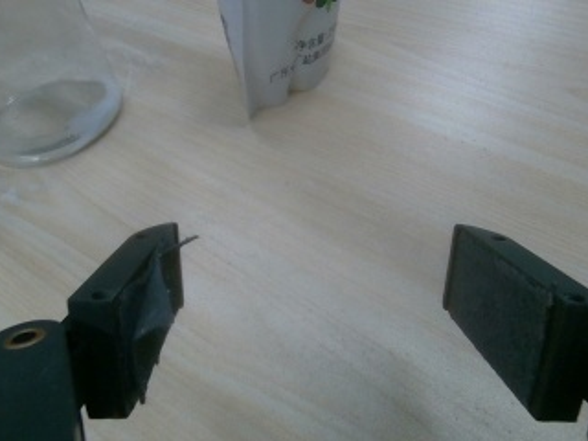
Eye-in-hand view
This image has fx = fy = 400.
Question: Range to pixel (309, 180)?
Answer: about 0.178 m

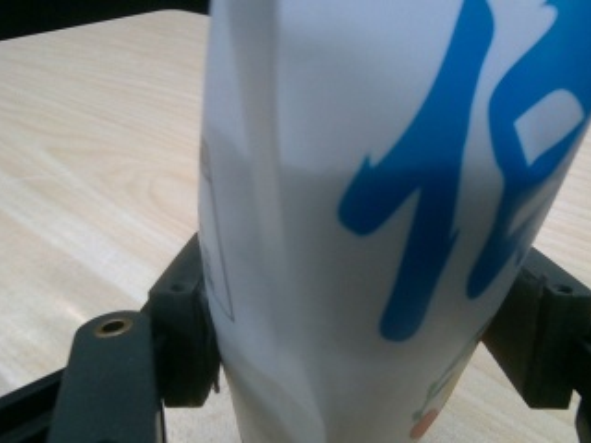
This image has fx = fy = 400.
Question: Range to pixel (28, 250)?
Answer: about 0.196 m

